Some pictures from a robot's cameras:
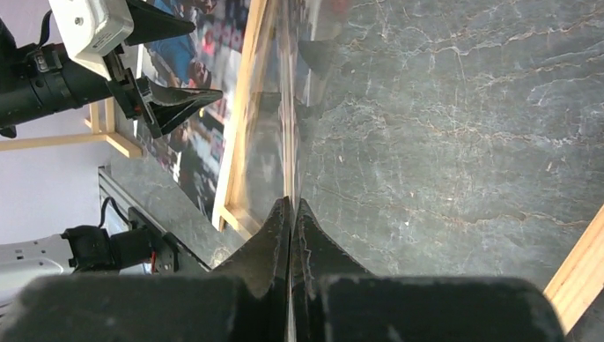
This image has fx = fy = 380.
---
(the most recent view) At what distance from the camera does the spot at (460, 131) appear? roughly 25.4 cm
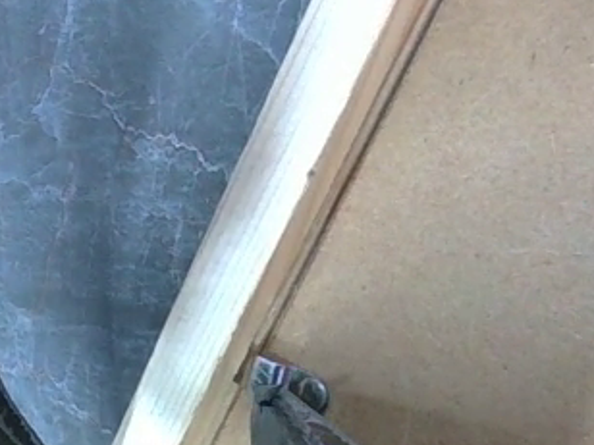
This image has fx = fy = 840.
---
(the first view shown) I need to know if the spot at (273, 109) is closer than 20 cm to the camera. no
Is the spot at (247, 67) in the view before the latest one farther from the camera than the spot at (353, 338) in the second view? yes
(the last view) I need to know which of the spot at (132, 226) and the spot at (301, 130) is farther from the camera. the spot at (132, 226)
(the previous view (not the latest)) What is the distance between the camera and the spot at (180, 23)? roughly 40.7 cm
